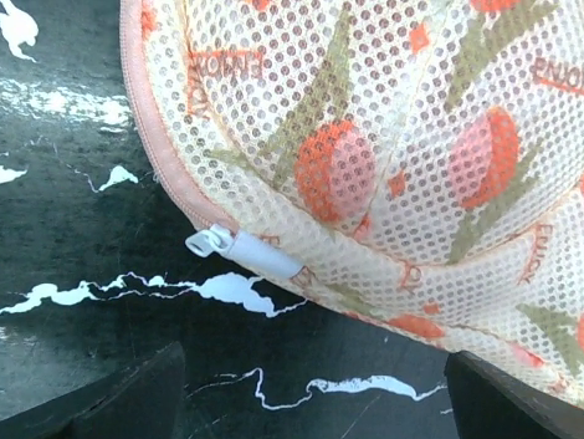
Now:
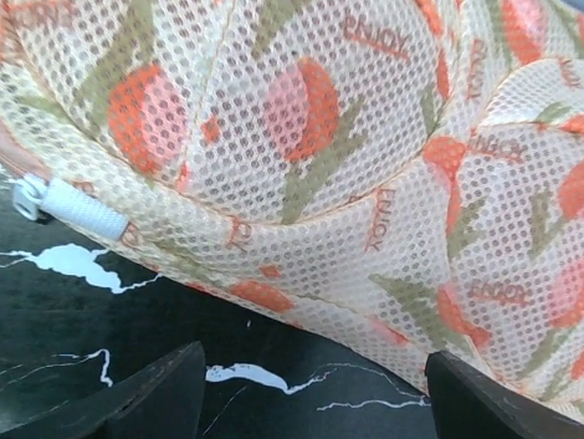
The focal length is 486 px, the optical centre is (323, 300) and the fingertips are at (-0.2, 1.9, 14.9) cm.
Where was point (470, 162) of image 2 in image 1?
out of view
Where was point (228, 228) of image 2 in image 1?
[400, 273]
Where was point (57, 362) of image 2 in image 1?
[218, 381]
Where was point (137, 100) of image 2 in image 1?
[327, 155]
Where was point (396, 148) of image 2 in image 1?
[560, 184]
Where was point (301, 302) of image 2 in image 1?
[452, 332]
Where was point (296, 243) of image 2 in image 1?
[459, 283]
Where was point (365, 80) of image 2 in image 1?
[546, 122]
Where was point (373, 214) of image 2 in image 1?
[531, 251]
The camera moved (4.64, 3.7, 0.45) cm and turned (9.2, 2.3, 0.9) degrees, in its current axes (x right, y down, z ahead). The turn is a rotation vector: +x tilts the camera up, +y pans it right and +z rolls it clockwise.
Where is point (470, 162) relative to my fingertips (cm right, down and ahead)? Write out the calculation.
In image 1: out of view, so can't triangulate
Depth by eye: about 17.2 cm
Right of the camera = (x - centre x) * depth / focal length = (470 - 323) * 17.2 / 486 = 5.2 cm
Down from the camera = (y - centre y) * depth / focal length = (162 - 300) * 17.2 / 486 = -4.9 cm
From the fingertips = (right, down, depth) - fingertips = (5.2, -4.9, 17.2) - (-0.2, 1.9, 14.9) = (5.4, -6.8, 2.3) cm
Would the fingertips close on that exact spot? no
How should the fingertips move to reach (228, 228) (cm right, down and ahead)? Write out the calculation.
In image 1: (400, 273)
Lens distortion: small
With the camera's turn undone = (400, 273) rotated by (-9.2, -2.3, -0.9) degrees = (381, 350)
Shift in x = 381 - 228 = 153 px
Pixels from centre = 381 - 323 = 58 px
Depth = (focal length * move right - pixels from centre * move ahead) / shift = (486 * 4.64 - 58 * 0.45) / 153 = (2255.04 - 26.1) / 153 = 2228.94 / 153 = 14.6 cm
Right of the camera = (x - centre x) * depth / focal length = (228 - 323) * 14.6 / 486 = -2.9 cm
Down from the camera = (y - centre y) * depth / focal length = (228 - 300) * 14.6 / 486 = -2.2 cm
From the fingertips = (right, down, depth) - fingertips = (-2.9, -2.2, 14.6) - (-0.2, 1.9, 14.9) = (-2.7, -4.1, -0.3) cm
Would the fingertips close on that exact spot? no
